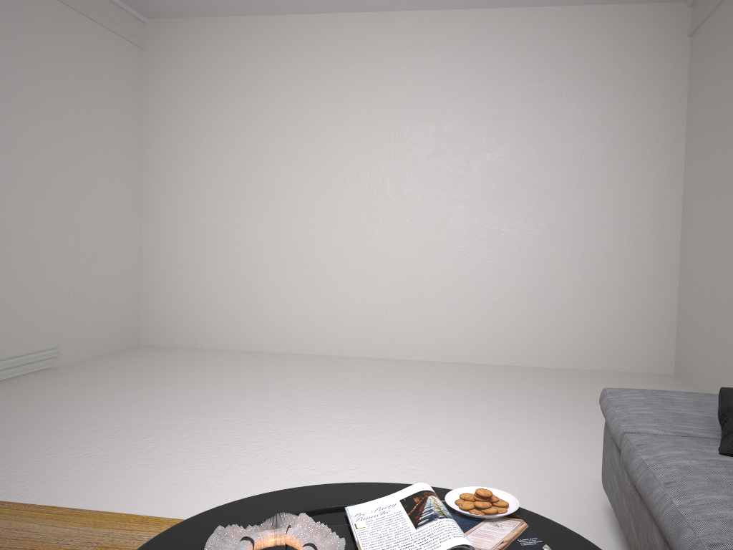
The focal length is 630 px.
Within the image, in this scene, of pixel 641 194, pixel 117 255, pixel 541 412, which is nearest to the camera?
pixel 541 412

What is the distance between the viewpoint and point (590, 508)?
8.50 feet

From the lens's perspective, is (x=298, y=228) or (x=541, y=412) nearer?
(x=541, y=412)

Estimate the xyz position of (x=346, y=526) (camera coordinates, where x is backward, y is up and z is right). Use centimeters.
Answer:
(-135, -53, -10)

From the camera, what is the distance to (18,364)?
15.4 feet

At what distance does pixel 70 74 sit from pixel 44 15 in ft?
1.56

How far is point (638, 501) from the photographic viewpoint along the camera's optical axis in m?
1.87

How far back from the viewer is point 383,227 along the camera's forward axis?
19.4ft

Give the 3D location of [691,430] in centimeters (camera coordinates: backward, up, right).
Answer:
(-212, -52, 100)

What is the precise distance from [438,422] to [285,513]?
2611mm

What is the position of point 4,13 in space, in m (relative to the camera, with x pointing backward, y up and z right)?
(-4.48, 1.85, -2.73)

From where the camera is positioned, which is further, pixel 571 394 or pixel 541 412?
pixel 571 394

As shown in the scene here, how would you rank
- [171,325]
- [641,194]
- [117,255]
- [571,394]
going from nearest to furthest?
[571,394] → [641,194] → [117,255] → [171,325]

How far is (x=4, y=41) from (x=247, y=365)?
3.00m

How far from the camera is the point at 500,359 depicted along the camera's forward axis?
19.0 feet

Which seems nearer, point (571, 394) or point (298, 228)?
point (571, 394)

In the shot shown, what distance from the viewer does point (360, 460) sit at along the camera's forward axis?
3.10 meters

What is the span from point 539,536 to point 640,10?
5.39 meters

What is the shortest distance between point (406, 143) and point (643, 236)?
7.45ft

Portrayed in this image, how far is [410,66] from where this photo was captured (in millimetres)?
5831

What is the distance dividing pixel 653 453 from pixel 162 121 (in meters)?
5.68

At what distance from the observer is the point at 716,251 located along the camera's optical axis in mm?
4611

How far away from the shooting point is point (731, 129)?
14.4ft
